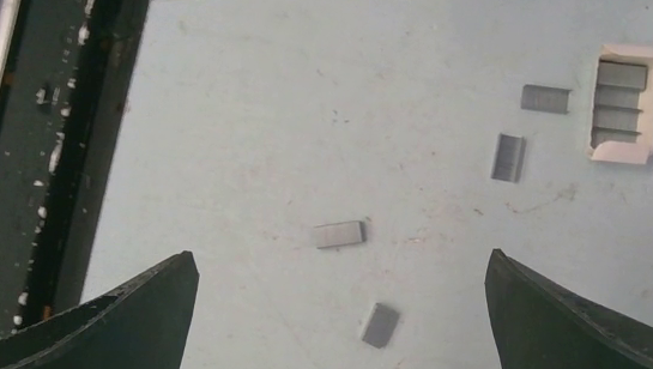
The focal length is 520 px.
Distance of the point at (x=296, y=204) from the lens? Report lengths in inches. 12.0 inches
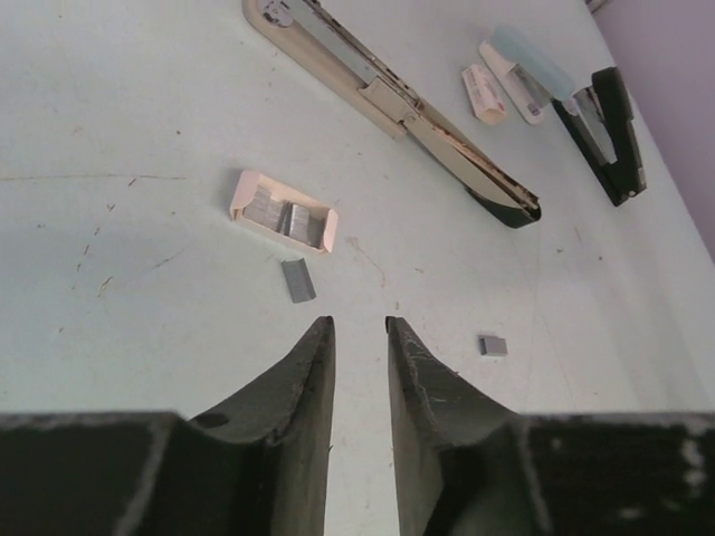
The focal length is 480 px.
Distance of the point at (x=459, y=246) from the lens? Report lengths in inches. 15.0 inches
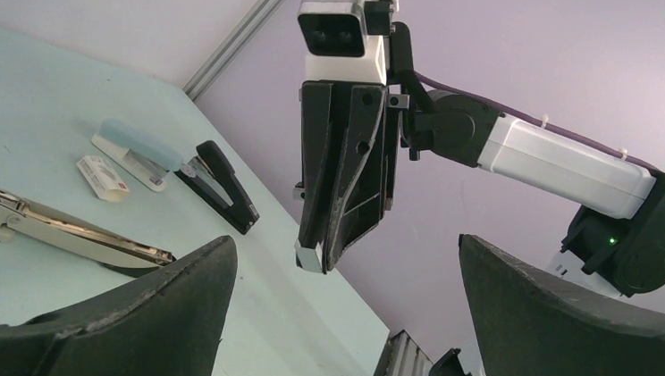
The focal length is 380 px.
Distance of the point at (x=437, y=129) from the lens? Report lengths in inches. 13.4 inches
